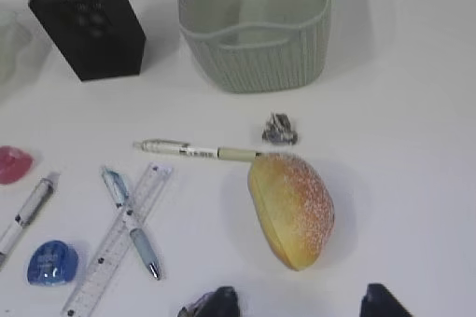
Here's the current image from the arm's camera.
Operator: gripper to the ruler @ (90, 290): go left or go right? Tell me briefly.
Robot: My answer: left.
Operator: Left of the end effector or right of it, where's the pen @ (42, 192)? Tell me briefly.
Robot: I'd say left.
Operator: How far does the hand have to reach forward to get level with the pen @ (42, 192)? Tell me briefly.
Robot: 32.6cm forward.
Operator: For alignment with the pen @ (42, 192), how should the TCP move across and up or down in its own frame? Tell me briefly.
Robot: Shift 24.4cm left and 10.7cm down.
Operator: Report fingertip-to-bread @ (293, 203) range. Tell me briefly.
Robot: Distance is 23.4cm.
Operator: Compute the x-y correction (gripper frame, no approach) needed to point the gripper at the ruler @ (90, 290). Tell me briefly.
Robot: Shift 17.4cm left and 16.1cm down.
